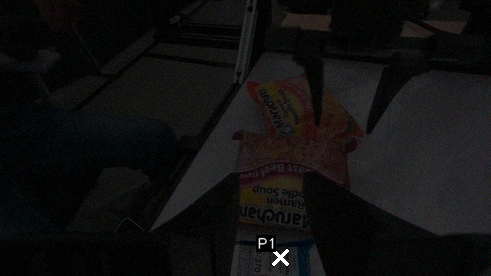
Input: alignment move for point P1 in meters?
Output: 0.019 metres to the right and 0.119 metres down
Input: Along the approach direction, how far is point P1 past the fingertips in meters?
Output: roughly 0.073 metres
